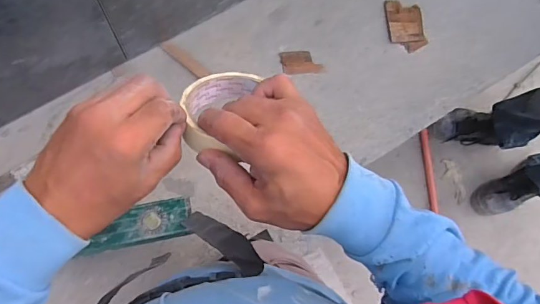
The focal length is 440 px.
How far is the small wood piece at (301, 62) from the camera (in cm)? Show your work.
Edge pixels: (282, 68), (323, 66)
Actual size ≈ 8.0 cm
Size in pixels = √((323 − 282)² + (68 − 66)²) = 41 px
Distance from the camera = focal length × actual size / size in pixels = 440 × 8.0 / 41 = 85.9 cm
